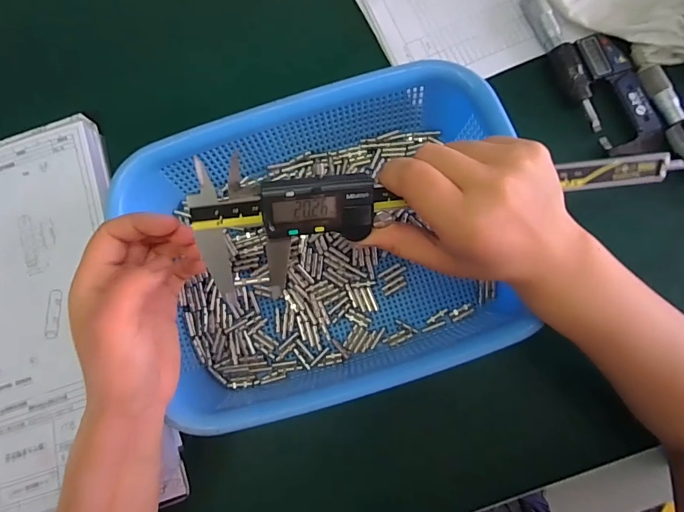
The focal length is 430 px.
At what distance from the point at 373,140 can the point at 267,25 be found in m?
0.437

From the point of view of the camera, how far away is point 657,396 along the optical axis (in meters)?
0.261

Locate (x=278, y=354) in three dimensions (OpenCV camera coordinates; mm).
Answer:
(-51, 79, 341)

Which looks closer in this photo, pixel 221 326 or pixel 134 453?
pixel 134 453

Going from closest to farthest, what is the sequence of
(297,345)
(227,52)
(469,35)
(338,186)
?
1. (338,186)
2. (297,345)
3. (469,35)
4. (227,52)

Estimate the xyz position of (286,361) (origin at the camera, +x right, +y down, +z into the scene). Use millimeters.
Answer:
(-44, 85, 340)

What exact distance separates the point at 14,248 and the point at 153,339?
0.701ft

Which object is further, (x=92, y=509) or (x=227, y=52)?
(x=227, y=52)

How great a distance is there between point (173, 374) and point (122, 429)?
4.0cm

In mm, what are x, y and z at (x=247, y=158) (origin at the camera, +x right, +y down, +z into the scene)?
(-77, -80, 348)

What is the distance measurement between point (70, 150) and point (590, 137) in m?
0.445

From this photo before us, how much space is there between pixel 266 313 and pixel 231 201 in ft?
0.483

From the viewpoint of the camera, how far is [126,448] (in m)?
0.244

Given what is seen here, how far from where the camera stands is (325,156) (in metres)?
0.367

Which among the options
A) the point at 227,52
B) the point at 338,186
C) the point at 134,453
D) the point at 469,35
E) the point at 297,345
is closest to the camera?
the point at 338,186

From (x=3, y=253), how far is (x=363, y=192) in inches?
12.84

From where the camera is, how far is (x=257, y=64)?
0.704m

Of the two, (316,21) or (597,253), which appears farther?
(316,21)

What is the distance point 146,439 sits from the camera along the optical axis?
0.253 metres

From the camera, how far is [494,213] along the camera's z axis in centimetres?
20.2

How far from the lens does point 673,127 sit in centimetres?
34.2

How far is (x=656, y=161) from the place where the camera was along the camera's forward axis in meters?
0.260

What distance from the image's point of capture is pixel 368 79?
1.021 ft
